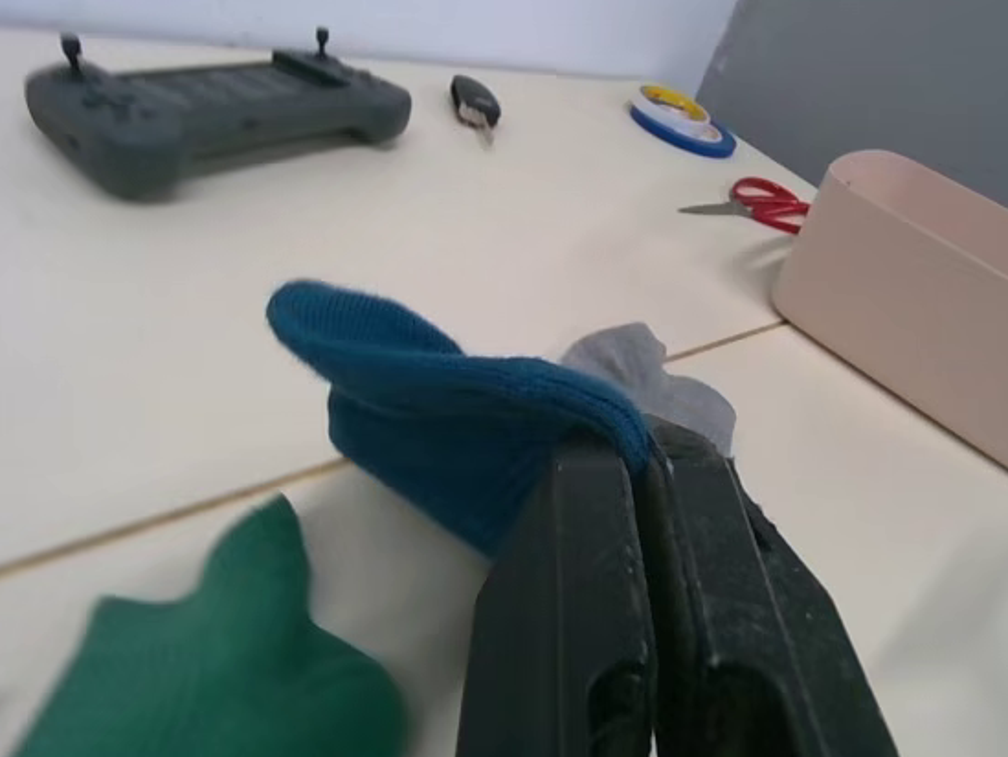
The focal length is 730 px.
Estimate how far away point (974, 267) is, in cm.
39.4
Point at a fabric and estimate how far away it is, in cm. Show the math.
Position in the image: (623, 355)
Opposite edges: (589, 335), (734, 422)
Span in the image = sqrt((734 - 589)^2 + (422 - 335)^2) = 169 px
Real span: about 8.2 cm
Distance from the camera = focal length * real span / span in the image = 730 * 8.2 / 169 = 35.4 cm
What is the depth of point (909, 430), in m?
0.418
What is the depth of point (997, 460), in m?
0.421
